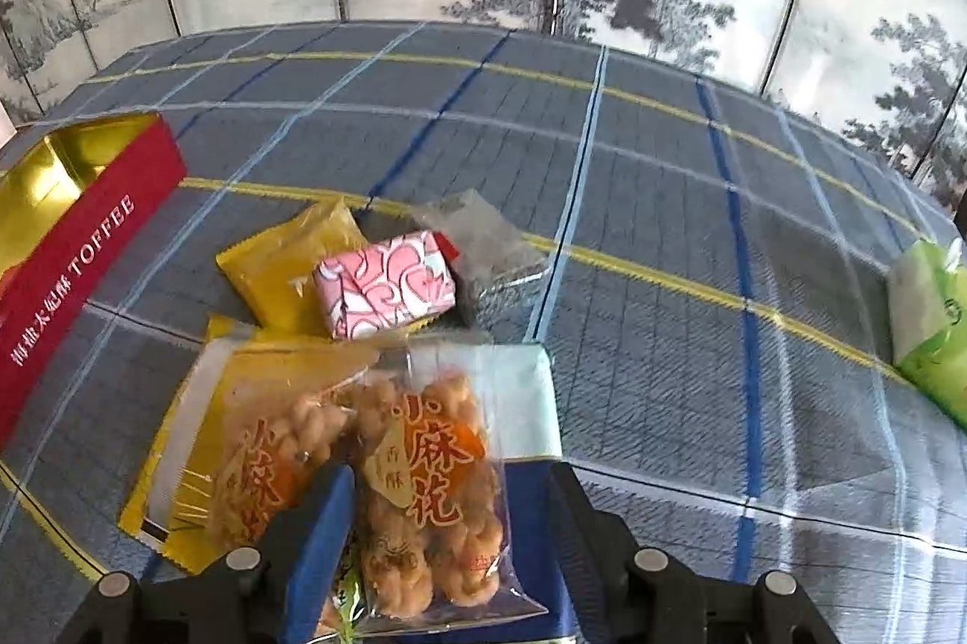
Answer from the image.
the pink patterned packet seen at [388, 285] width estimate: 33mm
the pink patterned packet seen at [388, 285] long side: 50mm
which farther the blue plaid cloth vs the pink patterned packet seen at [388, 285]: the blue plaid cloth
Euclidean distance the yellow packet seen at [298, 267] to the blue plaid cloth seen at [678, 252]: 189mm
